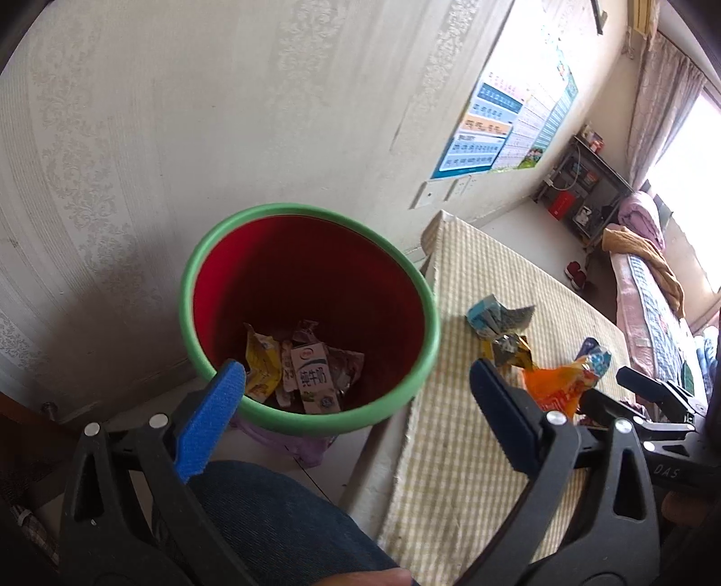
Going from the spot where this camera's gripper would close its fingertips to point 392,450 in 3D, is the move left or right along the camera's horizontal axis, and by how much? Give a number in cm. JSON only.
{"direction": "right", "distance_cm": 2.9}

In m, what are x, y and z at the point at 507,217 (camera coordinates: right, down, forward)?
(0.969, -0.424, 1.591)

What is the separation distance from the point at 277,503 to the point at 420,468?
5.22 inches

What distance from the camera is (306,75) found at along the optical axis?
0.259 meters

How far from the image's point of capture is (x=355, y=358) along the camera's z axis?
40.9cm

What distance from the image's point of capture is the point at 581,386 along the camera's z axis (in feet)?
0.757

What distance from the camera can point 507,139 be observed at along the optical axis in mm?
773

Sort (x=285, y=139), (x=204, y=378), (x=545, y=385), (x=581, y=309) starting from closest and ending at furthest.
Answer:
(x=204, y=378)
(x=545, y=385)
(x=285, y=139)
(x=581, y=309)

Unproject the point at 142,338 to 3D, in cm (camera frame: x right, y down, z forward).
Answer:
(-38.7, 10.1, 37.7)

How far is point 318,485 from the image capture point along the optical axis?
1.678 feet

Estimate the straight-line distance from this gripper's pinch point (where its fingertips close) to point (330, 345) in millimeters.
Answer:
332

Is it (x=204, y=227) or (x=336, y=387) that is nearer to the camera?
(x=204, y=227)

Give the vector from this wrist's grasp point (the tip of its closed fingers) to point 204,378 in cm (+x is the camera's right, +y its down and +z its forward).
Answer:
(-11.5, 3.7, 4.5)

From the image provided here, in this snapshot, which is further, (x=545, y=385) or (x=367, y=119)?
(x=367, y=119)

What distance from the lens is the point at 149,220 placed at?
0.862 feet

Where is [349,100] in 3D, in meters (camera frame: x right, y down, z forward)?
(-0.012, -0.256, 0.330)

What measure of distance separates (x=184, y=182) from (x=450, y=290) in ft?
1.163

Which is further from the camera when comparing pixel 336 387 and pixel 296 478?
pixel 296 478

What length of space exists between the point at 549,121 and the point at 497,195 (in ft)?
1.600

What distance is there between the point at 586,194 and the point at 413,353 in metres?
2.680

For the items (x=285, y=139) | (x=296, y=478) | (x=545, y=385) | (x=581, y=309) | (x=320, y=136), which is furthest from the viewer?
(x=296, y=478)

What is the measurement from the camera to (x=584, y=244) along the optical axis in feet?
6.128

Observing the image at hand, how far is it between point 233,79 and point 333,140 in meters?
0.189

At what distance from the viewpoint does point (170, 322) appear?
1.344 feet

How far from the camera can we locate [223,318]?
0.321 metres

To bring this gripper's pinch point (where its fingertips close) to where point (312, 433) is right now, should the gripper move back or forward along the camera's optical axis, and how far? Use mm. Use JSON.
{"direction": "forward", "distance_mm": 46}

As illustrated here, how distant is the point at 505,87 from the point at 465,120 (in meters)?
0.186
